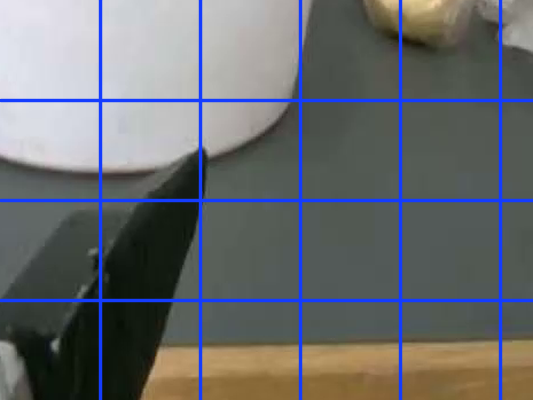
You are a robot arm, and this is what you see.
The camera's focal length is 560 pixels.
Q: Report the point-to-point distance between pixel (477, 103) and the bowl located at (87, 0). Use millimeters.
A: About 226mm
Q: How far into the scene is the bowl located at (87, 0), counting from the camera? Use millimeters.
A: About 201mm
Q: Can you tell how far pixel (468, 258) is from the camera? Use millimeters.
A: About 216mm
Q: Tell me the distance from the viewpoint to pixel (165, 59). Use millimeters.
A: About 220mm
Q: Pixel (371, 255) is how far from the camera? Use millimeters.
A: About 215mm
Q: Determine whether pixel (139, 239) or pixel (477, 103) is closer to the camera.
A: Pixel (139, 239)
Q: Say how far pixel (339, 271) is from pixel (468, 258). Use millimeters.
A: About 55mm
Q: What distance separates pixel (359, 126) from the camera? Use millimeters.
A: About 292mm
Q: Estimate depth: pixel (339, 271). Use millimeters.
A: About 207mm
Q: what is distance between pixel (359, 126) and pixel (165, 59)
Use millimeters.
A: About 113mm
